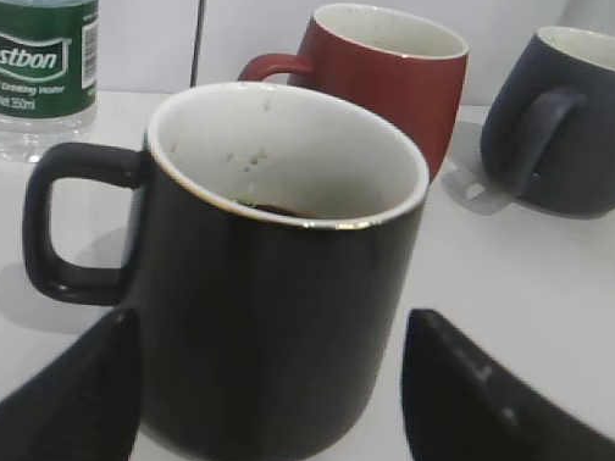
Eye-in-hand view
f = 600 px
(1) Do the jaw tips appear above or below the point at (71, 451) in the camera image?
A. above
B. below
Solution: A. above
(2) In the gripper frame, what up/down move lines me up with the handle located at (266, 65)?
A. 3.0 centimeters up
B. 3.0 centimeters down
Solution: A. 3.0 centimeters up
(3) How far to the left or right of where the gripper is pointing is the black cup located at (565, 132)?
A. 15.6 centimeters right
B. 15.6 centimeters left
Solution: A. 15.6 centimeters right
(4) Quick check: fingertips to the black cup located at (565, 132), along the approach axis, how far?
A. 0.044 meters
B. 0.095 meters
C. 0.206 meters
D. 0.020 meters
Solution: C. 0.206 meters
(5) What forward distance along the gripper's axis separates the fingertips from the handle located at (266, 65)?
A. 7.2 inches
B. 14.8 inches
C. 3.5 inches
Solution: A. 7.2 inches
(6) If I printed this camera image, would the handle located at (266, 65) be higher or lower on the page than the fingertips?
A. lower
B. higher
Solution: B. higher
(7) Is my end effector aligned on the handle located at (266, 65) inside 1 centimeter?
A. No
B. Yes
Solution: A. No
